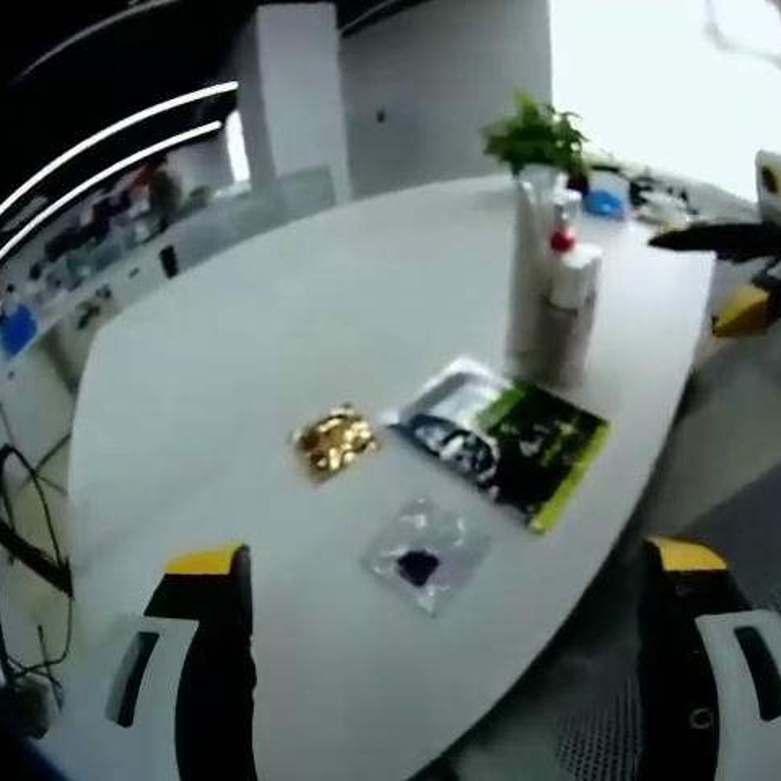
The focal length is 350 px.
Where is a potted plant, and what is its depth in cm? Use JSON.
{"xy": [534, 139], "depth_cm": 79.2}
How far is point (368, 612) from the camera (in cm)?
17.8
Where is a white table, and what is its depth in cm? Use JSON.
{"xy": [254, 324], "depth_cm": 45.3}
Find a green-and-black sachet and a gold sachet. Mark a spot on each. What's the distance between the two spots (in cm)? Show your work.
Green-and-black sachet: at (506, 443), depth: about 26.1 cm
Gold sachet: at (332, 440), depth: about 28.2 cm
Difference in the image plane: about 14.1 cm
Depth difference = 28.2 - 26.1 = 2.1 cm
Distance = sqrt(difference in the image plane^2 + depth difference^2) = sqrt(14.1^2 + 2.1^2) = 14.3 cm
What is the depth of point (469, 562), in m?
0.199
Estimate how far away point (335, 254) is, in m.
0.637
